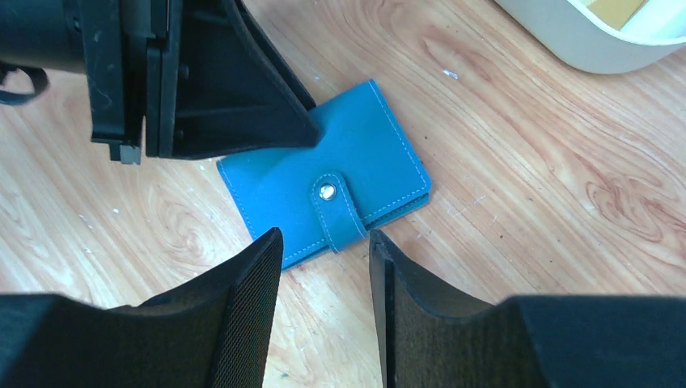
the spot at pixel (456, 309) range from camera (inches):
1.5
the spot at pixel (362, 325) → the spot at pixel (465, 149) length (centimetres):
11.9
